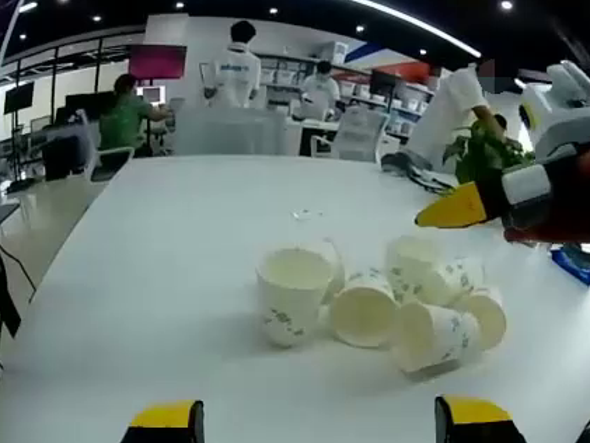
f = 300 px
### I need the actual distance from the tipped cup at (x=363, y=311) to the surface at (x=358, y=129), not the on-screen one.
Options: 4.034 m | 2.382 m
2.382 m

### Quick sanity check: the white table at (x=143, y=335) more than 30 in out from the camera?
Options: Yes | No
No

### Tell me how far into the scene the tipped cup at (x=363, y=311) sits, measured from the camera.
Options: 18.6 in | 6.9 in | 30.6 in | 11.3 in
11.3 in

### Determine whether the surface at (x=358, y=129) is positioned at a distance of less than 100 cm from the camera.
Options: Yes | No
No

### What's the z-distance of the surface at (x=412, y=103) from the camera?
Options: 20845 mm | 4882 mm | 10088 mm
4882 mm

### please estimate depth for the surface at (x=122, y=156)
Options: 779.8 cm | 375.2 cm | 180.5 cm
180.5 cm

